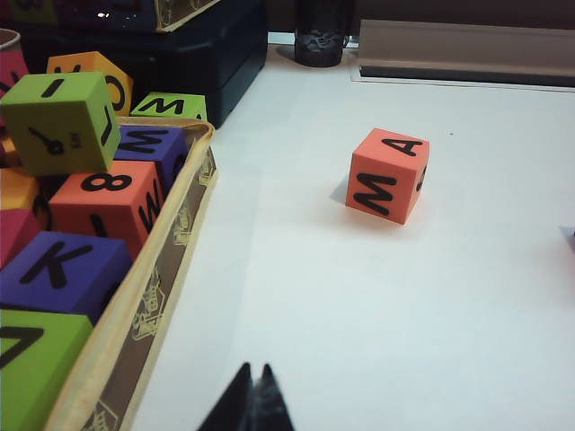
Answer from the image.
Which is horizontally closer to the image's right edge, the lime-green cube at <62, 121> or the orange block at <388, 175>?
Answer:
the orange block
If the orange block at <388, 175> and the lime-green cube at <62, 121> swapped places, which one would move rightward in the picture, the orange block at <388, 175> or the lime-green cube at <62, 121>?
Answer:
the lime-green cube
